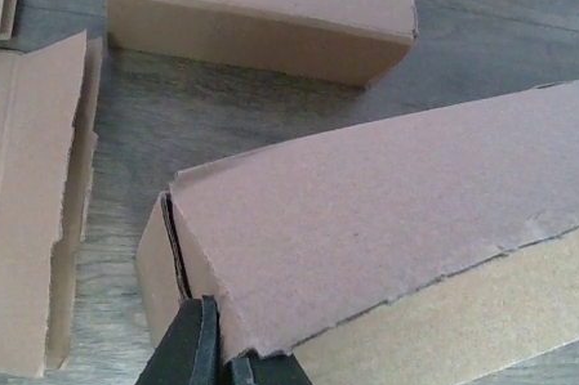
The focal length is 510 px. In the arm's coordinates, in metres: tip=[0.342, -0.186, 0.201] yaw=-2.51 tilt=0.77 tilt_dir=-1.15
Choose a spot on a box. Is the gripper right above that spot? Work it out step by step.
Box: pixel (418, 251)
Where the gripper would land: (153, 316)
Offset right in the picture ≈ 0.038 m
Offset up in the picture ≈ 0.014 m
Picture right, in the arm's axes = (cos(yaw), sin(yaw)) = (cos(-2.51), sin(-2.51)) = (-0.807, -0.590)
Picture up, in the arm's axes = (-sin(yaw), cos(yaw)) = (0.590, -0.807)
Move = offset right × picture right + offset up × picture up = 0.038 × (-0.807, -0.590) + 0.014 × (0.590, -0.807) = (-0.022, -0.034) m
Goal = tip + move = (0.342, -0.186) + (-0.022, -0.034) = (0.320, -0.220) m
Length of the move = √((-0.022)² + (-0.034)²) = 0.040 m
Lined up (within 0.02 m)? 0.040 ≥ 0.02, so no
